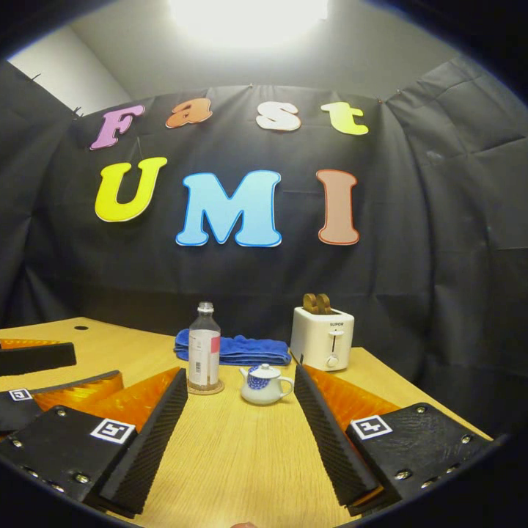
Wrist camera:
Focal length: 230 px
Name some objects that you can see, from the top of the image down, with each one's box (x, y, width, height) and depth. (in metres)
- colorful wall letter: [166, 98, 46, 30], 0.846 m
- colorful wall letter: [256, 101, 45, 30], 0.818 m
- colorful wall letter: [320, 102, 49, 33], 0.777 m
- colorful wall letter: [90, 105, 54, 45], 0.831 m
- colorful wall letter: [95, 157, 72, 65], 0.780 m
- colorful wall letter: [316, 169, 43, 76], 0.739 m
- colorful wall letter: [176, 170, 106, 77], 0.763 m
- clear plastic bottle: [188, 301, 33, 92], 0.413 m
- white toaster: [290, 307, 64, 64], 0.500 m
- blue towel: [175, 329, 116, 37], 0.605 m
- blue and white teapot: [239, 363, 54, 42], 0.358 m

